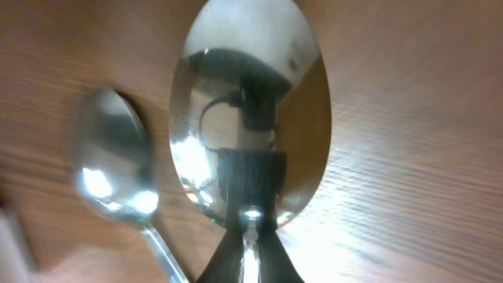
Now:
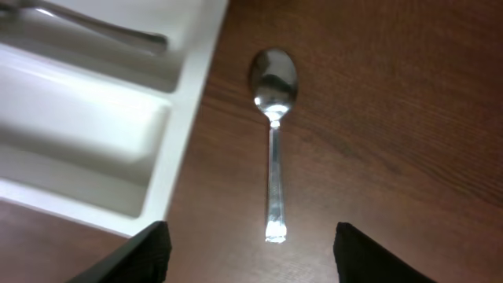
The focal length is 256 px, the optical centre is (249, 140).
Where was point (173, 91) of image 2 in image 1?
out of view
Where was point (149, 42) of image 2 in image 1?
out of view
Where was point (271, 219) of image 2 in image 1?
out of view
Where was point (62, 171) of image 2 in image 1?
out of view
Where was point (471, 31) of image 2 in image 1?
out of view
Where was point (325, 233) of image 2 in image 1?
out of view
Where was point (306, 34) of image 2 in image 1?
[156, 49]
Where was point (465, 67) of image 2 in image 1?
out of view
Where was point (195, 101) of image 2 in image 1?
out of view
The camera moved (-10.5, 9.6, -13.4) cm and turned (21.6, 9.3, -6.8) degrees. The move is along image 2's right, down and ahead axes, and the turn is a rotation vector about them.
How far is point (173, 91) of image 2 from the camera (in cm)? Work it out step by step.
Match in image 1: out of view, so can't triangulate
Depth by eye ~ 19.5 cm
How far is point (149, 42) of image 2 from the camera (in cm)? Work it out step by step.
Match in image 1: out of view, so can't triangulate
Depth by eye ~ 23.6 cm
